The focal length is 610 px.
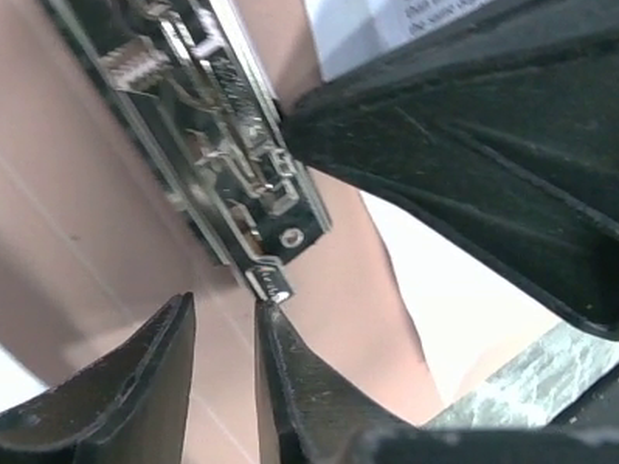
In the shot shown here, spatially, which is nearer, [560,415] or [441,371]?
[441,371]

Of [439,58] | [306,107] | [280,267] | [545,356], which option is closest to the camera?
[439,58]

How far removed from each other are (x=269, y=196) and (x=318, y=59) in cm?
3.4

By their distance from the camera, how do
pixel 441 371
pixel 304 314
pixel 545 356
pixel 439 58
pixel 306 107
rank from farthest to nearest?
1. pixel 545 356
2. pixel 441 371
3. pixel 304 314
4. pixel 306 107
5. pixel 439 58

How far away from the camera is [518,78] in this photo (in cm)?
10.5

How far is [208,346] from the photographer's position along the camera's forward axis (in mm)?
163

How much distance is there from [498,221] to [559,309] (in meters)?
0.021

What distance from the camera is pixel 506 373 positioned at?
24.7 cm

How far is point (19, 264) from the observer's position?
126mm

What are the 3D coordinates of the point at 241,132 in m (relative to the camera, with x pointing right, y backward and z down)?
(-0.015, -0.135, -0.022)

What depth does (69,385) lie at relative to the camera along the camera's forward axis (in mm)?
86

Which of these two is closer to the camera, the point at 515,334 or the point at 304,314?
the point at 304,314

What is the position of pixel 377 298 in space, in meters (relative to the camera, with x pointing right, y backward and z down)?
(0.020, -0.188, 0.020)

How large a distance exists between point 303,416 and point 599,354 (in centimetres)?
24.2

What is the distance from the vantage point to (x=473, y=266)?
203 millimetres

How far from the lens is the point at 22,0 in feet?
0.341

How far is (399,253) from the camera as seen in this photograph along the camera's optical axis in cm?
18.3

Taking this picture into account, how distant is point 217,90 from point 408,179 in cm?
4.5

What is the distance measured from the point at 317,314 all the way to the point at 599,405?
19.1 cm

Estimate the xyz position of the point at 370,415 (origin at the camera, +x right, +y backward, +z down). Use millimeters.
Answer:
(8, -79, 24)

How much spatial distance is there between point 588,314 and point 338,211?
0.214 feet

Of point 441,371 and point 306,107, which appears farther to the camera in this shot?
point 441,371

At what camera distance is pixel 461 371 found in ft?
0.755
